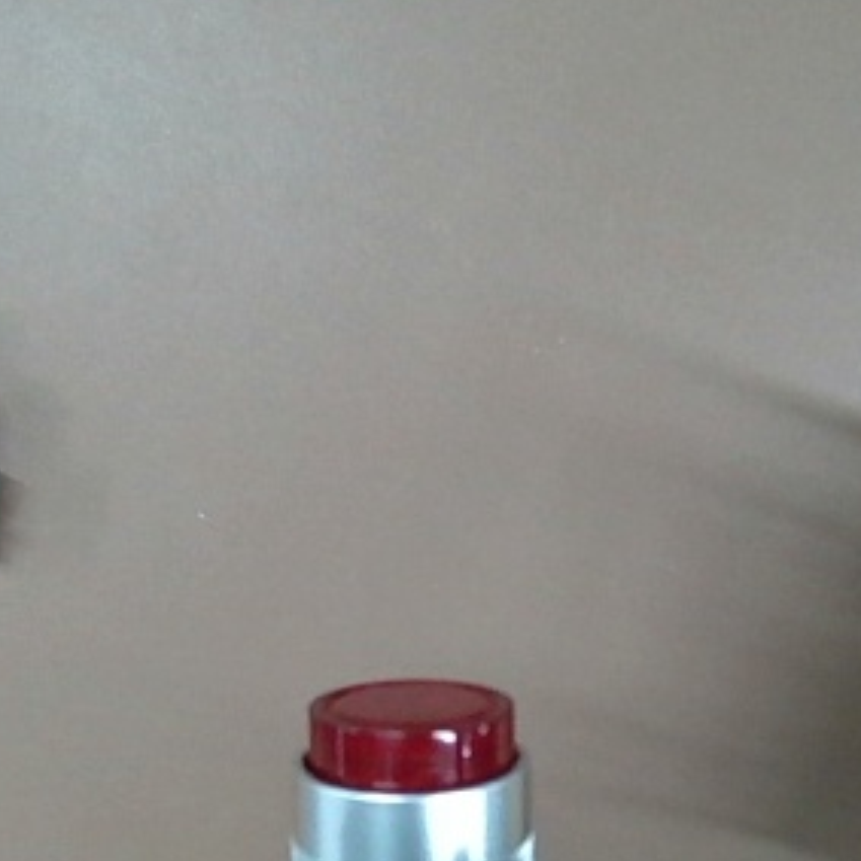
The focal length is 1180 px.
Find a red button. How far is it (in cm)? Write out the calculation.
Position in the image: (409, 737)
Edge pixels: (311, 736), (512, 736)
Size in pixels = 512 − 311 = 201 px
Physical size ≈ 2.3 cm
Depth = focal length × physical size / size in pixels = 1180 × 2.3 / 201 = 13.5 cm
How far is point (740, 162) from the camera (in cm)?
41.7
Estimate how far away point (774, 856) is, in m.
0.486
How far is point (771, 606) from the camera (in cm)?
45.9
